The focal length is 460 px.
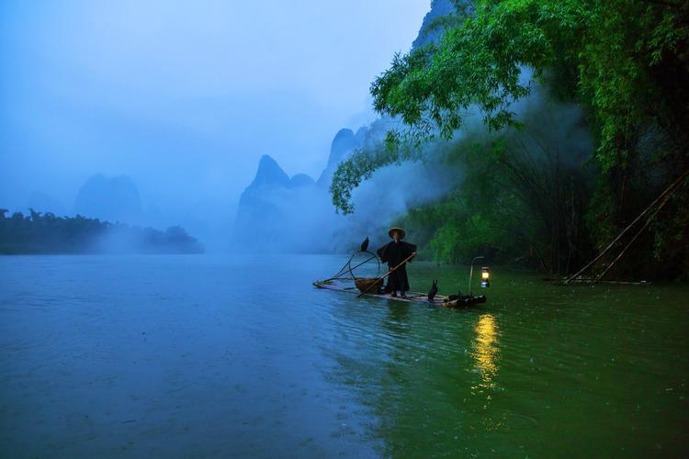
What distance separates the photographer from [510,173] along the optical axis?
14.6 meters

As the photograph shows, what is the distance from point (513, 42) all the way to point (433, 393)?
472cm

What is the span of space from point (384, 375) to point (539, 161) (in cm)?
1172

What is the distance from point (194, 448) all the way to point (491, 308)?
6.66 m

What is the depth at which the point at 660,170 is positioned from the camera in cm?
1137

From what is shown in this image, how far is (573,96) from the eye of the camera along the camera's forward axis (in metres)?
12.1

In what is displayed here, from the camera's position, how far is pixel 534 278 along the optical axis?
15.1 metres

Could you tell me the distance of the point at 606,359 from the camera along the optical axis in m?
4.58

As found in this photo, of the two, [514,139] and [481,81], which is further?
[514,139]

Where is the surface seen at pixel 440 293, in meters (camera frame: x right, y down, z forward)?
(2.44, 1.63, 11.66)

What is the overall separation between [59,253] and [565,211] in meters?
70.7

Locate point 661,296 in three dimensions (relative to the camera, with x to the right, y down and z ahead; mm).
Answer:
(6475, 1378, 9344)

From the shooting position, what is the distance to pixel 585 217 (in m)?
13.4

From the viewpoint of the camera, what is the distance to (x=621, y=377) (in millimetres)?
3939

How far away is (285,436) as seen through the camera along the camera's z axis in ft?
9.31

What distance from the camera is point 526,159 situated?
14.0 metres

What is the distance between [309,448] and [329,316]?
5.12 meters

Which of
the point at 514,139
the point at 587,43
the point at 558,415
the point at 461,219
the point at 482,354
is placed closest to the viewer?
the point at 558,415

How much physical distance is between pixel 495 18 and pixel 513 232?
42.7 ft

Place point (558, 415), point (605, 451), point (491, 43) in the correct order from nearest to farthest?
point (605, 451) < point (558, 415) < point (491, 43)

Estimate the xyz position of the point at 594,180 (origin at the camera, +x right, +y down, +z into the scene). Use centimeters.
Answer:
(734, -144, 1344)

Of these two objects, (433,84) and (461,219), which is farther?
(461,219)

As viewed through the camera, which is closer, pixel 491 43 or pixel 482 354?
pixel 482 354
